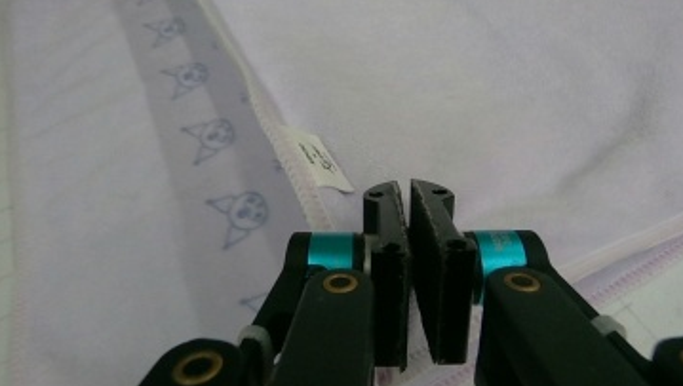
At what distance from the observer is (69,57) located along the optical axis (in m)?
0.27

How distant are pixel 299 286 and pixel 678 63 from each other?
244mm

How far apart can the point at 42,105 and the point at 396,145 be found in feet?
0.67

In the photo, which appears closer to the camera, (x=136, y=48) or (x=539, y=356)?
(x=539, y=356)

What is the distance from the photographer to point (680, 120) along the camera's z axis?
0.19 metres

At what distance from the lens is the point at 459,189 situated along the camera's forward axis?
18.2 cm

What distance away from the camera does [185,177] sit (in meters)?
0.20

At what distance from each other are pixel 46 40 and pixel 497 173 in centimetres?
29.3

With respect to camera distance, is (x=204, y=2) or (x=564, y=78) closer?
(x=564, y=78)

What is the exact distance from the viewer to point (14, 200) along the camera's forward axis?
20.6cm

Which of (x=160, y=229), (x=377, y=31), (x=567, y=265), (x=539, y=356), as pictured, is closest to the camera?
(x=539, y=356)

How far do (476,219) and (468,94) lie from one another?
75mm

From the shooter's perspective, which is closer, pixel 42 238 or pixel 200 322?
pixel 200 322

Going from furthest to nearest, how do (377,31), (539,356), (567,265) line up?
(377,31)
(567,265)
(539,356)

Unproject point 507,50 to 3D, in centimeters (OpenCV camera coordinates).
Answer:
(9.3, -8.0, 22.8)

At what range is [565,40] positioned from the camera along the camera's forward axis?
0.23m

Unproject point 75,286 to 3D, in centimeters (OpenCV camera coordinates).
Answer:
(-11.1, 3.9, 17.6)

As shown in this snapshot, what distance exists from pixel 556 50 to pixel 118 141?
241 millimetres

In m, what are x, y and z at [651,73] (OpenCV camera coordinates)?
(0.163, -0.063, 0.209)

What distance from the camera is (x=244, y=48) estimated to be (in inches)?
9.85

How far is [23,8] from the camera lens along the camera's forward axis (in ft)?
1.00

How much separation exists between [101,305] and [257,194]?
0.252ft

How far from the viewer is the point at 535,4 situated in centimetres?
24.9
